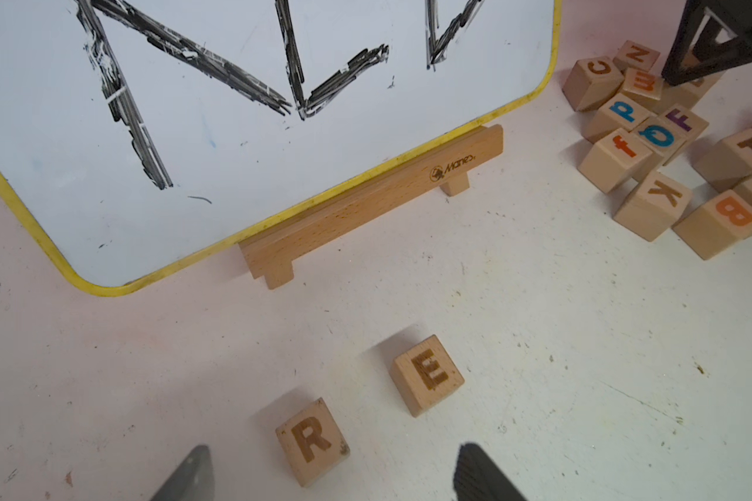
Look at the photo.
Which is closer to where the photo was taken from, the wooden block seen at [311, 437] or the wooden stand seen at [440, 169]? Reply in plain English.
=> Comparing how far the wooden block seen at [311, 437] and the wooden stand seen at [440, 169] are from the camera, the nearer is the wooden block.
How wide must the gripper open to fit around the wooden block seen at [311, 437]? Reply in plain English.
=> The physical width of the wooden block seen at [311, 437] comes out to 0.029 metres.
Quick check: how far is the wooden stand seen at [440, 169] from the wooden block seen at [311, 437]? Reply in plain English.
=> The real-world distance between the wooden stand seen at [440, 169] and the wooden block seen at [311, 437] is approximately 0.170 metres.
